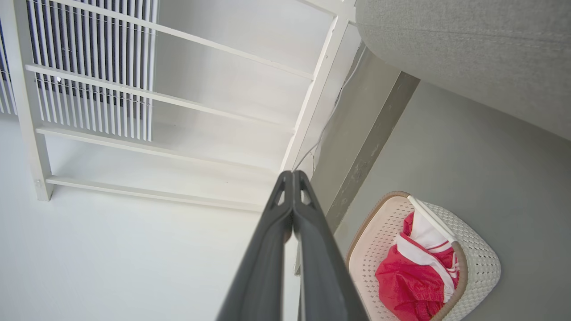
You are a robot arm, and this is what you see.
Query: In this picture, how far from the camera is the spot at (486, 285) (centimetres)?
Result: 31.0
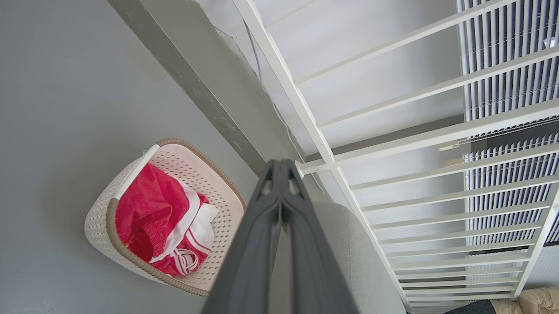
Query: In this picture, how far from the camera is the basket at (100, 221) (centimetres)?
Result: 31.9
